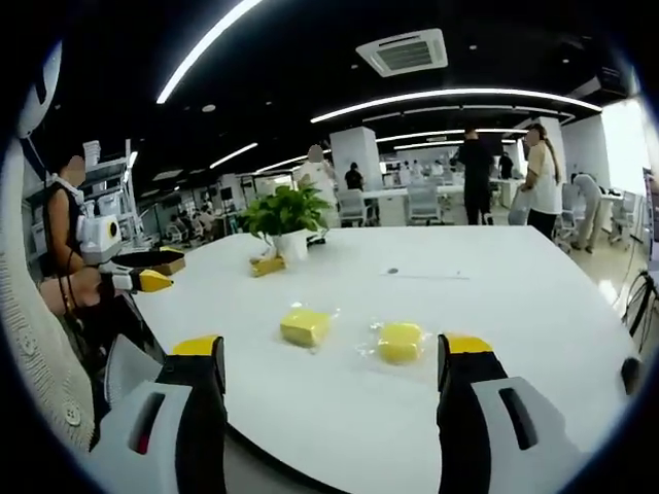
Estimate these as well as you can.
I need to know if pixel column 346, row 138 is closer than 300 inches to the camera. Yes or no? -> Yes
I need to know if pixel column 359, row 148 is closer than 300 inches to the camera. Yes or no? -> Yes
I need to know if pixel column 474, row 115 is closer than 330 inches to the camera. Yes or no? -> Yes
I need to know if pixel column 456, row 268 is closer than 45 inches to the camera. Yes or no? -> Yes
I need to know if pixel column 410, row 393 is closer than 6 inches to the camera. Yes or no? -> No
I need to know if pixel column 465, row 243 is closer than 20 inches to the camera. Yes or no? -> No
